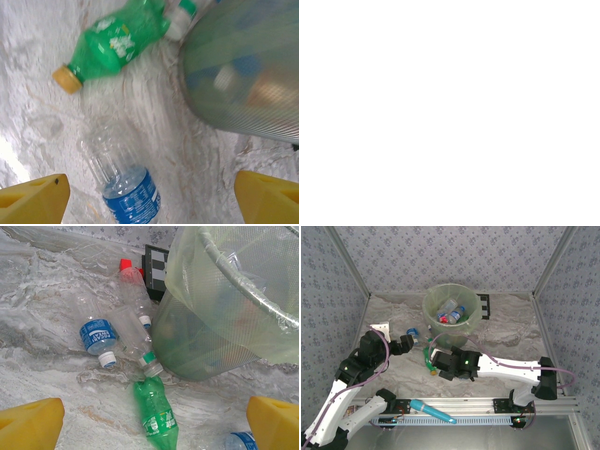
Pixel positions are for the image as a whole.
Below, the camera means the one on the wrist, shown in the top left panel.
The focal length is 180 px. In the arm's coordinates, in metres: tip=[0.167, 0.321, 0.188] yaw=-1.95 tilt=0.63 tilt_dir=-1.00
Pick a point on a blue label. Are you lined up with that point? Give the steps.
Blue label: at (128, 198)
Where the gripper would land, going straight down: (103, 146)
Gap right in the picture ≈ 0.018 m
Gap up in the picture ≈ -0.051 m
Picture right, in the arm's axes = (cos(yaw), sin(yaw)) = (cos(-1.95), sin(-1.95)) = (-0.370, -0.929)
Picture up, in the arm's axes = (-sin(yaw), cos(yaw)) = (0.929, -0.370)
Move = gap right · picture right + gap up · picture up = 0.018 · (-0.370, -0.929) + (-0.051) · (0.929, -0.370) = (-0.054, 0.002) m
New position = tip + move = (0.167, 0.321) + (-0.054, 0.002) = (0.113, 0.323) m
Length of the move = √((-0.054)² + 0.002²) = 0.054 m
Lined up (within 0.02 m)? 0.054 ≥ 0.02, so no
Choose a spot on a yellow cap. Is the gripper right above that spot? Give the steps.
Yellow cap: at (68, 80)
Where the gripper would land, going straight down: (103, 146)
Gap right in the picture ≈ -0.043 m
Gap up in the picture ≈ 0.079 m
Picture right, in the arm's axes = (cos(yaw), sin(yaw)) = (cos(-1.95), sin(-1.95)) = (-0.370, -0.929)
Picture up, in the arm's axes = (-sin(yaw), cos(yaw)) = (0.929, -0.370)
Move = gap right · picture right + gap up · picture up = -0.043 · (-0.370, -0.929) + 0.079 · (0.929, -0.370) = (0.089, 0.011) m
New position = tip + move = (0.167, 0.321) + (0.089, 0.011) = (0.256, 0.332) m
Length of the move = √(0.089² + 0.011²) = 0.090 m
Lined up (within 0.02 m)? 0.090 ≥ 0.02, so no
